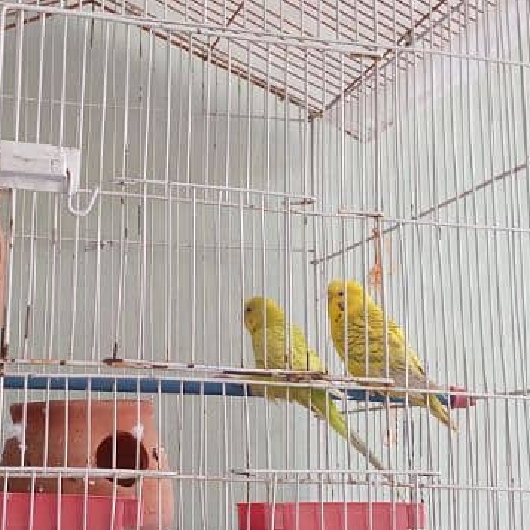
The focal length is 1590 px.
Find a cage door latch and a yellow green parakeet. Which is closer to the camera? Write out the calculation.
Cage door latch: at (39, 170), depth ≈ 110.1 cm
Yellow green parakeet: at (302, 362), depth ≈ 130.5 cm
Comparison: 110.1 < 130.5
Closer to the camera: cage door latch
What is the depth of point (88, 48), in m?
1.470
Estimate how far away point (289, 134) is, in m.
1.521
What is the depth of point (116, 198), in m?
1.459
